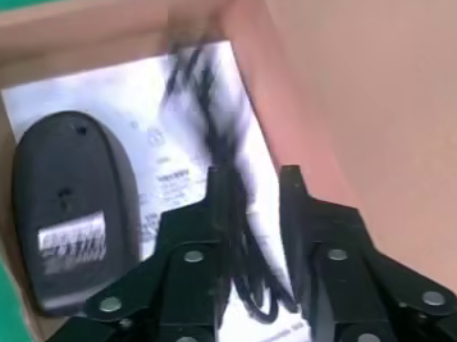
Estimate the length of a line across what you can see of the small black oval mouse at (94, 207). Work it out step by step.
True span ≈ 6.4 cm
Endpoints: (16, 222), (137, 200)
Span in pixels = sqrt((137 - 16)^2 + (222 - 200)^2) = 123 px
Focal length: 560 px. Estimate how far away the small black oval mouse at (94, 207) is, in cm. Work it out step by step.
Distance from the camera = focal length * true span / span in pixels = 560 * 6.4 / 123 = 29.1 cm
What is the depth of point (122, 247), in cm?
29.7
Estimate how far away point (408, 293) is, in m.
0.100
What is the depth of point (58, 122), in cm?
30.2
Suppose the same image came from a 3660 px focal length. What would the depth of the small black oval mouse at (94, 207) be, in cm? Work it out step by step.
Distance from the camera = focal length * true span / span in pixels = 3660 * 6.4 / 123 = 190.4 cm
